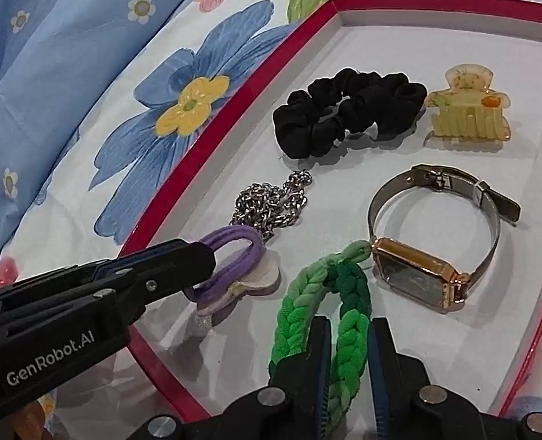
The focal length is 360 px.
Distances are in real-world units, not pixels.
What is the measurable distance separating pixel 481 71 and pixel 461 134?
0.112 ft

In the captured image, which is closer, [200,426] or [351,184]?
[200,426]

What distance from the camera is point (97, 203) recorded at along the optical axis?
316mm

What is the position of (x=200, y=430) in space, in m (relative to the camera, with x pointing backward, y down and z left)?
(-0.074, 0.049, 0.019)

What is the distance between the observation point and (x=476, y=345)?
108 millimetres

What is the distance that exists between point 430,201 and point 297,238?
68mm

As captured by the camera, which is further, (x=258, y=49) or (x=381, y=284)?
(x=258, y=49)

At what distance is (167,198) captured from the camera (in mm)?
224

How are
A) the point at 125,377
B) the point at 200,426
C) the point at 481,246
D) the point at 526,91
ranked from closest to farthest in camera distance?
the point at 200,426 → the point at 481,246 → the point at 526,91 → the point at 125,377

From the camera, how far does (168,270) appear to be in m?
0.146

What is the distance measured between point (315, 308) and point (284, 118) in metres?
0.112

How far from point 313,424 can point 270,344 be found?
0.084 metres

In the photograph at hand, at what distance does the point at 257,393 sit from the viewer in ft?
0.259

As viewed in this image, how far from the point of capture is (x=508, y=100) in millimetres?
129

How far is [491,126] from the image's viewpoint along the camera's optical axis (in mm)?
138

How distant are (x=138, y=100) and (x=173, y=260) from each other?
30.7 centimetres

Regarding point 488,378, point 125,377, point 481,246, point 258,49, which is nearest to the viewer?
point 488,378

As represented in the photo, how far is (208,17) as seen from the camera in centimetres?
40.0

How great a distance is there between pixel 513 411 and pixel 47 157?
57.0cm

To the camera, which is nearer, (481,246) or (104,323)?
(104,323)

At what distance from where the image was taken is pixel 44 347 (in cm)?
7.6

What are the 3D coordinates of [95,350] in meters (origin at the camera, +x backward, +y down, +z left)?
(-0.088, 0.035, 0.051)

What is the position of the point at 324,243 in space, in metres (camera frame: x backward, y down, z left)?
(-0.169, 0.011, -0.025)
